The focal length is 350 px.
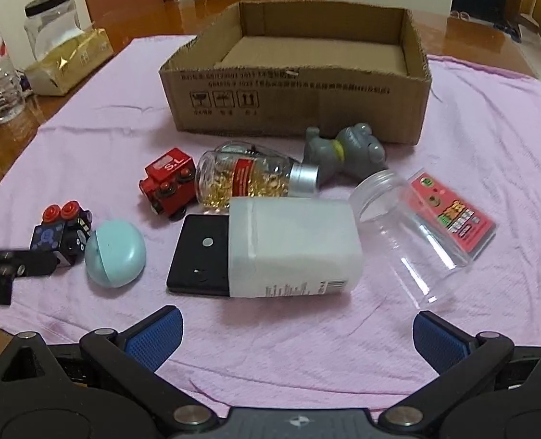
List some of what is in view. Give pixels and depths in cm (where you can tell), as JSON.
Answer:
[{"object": "open cardboard box", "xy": [296, 101], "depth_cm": 30.5}, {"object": "clear jar", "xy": [412, 235]}, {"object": "red card pack", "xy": [450, 214], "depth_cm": 25.8}, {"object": "white container", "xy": [296, 254], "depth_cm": 20.7}]

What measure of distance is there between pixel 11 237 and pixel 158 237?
173 mm

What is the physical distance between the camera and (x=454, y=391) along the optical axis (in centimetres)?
5.9

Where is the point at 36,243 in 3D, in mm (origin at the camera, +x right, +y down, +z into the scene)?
(-195, 18, 251)

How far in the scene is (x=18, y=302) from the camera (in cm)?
24.5

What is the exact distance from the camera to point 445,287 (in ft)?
0.75

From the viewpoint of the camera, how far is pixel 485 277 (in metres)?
0.23

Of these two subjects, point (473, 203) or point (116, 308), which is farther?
point (473, 203)

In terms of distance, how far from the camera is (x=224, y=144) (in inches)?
12.72

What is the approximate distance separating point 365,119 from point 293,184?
0.357 feet

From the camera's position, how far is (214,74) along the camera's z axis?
11.77 inches

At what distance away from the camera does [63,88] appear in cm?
45.7

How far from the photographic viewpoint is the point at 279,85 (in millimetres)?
296

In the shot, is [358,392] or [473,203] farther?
[473,203]

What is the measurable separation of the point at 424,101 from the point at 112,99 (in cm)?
38.3

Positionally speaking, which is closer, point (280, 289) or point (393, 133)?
point (280, 289)

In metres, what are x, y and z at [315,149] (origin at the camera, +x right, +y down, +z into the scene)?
(0.034, -0.055, 0.275)

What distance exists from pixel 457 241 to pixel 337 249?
104mm
